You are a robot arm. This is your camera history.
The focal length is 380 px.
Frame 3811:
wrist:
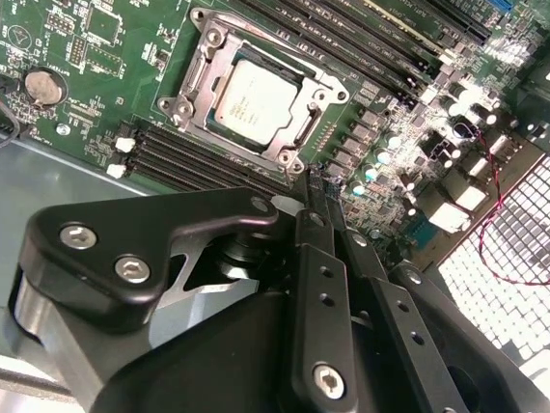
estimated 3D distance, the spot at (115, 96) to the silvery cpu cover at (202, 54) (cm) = 6
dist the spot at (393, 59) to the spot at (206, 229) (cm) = 18
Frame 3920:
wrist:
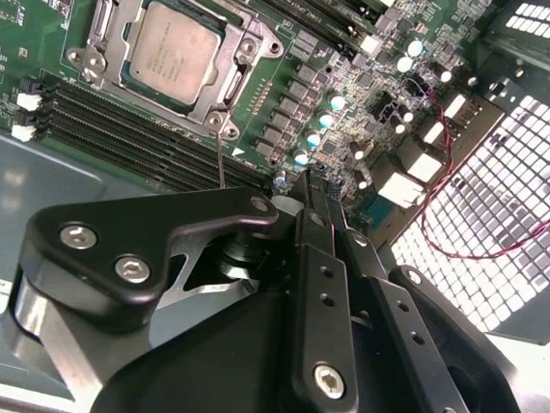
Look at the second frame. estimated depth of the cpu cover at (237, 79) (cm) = 21
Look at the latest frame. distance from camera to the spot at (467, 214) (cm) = 19
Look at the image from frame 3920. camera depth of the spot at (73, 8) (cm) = 20
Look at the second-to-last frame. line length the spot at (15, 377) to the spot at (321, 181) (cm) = 14
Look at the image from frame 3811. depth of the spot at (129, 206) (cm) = 9
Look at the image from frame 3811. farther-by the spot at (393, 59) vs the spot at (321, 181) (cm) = 6
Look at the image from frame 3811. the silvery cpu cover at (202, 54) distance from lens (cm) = 22
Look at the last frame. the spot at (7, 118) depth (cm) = 23
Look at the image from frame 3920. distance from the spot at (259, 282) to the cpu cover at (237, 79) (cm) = 13
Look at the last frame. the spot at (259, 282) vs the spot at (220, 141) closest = spot at (259, 282)
